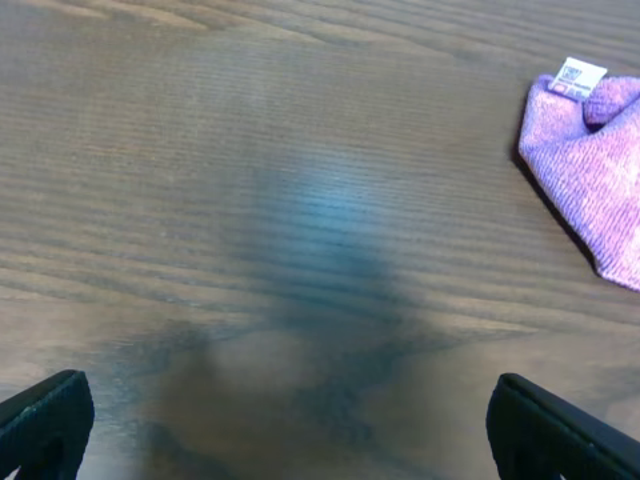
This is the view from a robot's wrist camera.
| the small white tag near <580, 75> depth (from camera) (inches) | 10.3 |
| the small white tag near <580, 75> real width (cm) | 2.2 |
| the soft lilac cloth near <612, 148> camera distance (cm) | 22.6 |
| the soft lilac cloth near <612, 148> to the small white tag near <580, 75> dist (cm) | 6.4 |
